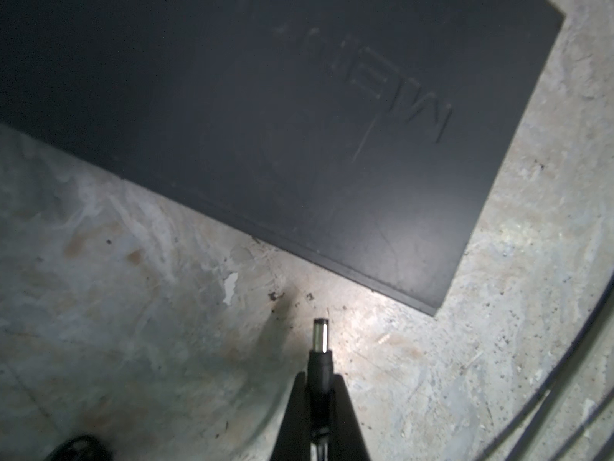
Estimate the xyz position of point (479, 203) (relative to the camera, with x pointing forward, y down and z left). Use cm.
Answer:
(8.3, -0.8, -5.7)

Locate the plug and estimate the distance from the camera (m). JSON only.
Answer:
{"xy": [321, 339], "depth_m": 0.080}

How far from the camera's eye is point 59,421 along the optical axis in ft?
0.296

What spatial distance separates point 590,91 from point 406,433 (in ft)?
0.565

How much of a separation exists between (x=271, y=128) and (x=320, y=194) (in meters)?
0.021

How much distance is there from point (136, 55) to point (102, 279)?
0.217 ft

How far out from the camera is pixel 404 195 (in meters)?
0.078

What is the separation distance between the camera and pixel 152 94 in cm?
6.5

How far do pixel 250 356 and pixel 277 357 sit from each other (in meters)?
0.010

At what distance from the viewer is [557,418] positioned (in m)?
0.134

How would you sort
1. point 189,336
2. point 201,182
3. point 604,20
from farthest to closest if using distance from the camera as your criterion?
point 604,20 > point 189,336 > point 201,182

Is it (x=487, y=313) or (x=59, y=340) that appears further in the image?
(x=487, y=313)

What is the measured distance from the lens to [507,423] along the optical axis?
0.417 feet

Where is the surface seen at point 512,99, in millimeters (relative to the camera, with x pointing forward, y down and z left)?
(82, -40, -67)

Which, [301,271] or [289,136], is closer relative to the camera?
[289,136]

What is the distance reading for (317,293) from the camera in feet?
0.336

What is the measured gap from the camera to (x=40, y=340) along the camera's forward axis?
0.087 metres

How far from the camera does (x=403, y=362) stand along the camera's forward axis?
0.369 ft

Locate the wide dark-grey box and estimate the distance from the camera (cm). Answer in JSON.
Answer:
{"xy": [312, 120], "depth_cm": 7.2}
